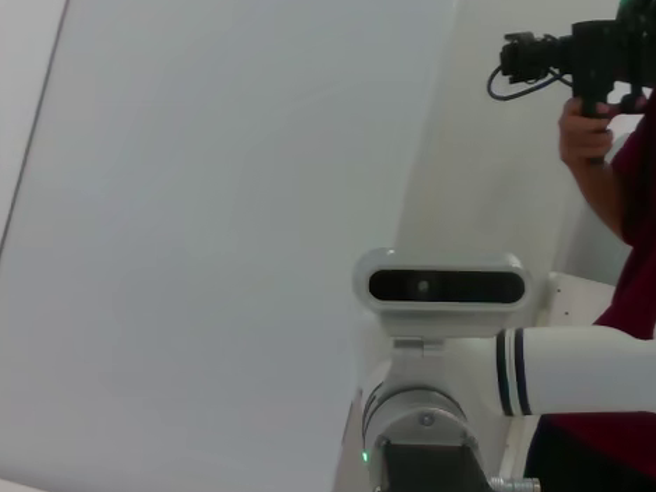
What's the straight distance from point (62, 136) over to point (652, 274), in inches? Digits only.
28.6
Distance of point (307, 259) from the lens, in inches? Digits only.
35.2
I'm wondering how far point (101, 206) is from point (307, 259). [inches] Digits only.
8.6
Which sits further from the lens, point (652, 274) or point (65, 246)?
point (652, 274)
